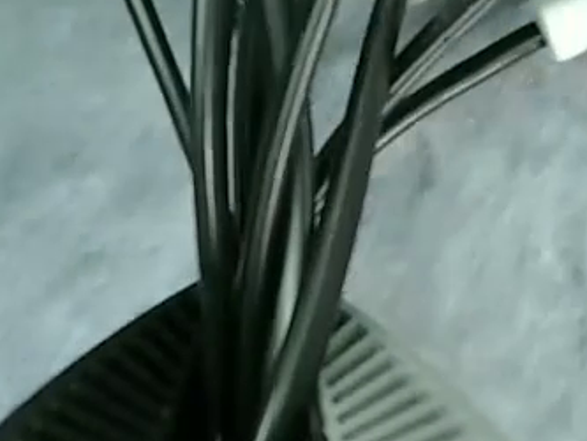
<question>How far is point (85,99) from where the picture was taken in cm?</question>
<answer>13.9</answer>
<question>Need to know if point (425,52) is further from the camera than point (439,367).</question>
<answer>no</answer>
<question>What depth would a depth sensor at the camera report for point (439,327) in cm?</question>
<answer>16.5</answer>
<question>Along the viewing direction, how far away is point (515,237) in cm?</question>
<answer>15.3</answer>
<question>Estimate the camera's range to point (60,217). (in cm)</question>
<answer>15.2</answer>
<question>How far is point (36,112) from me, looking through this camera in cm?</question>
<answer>14.0</answer>
